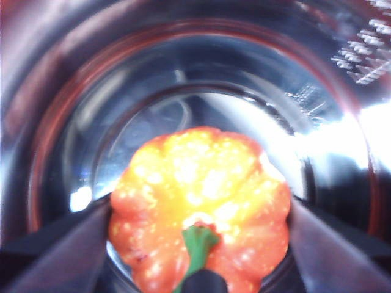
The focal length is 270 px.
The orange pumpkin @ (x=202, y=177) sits 3.3 centimeters from the gripper's fingertips.
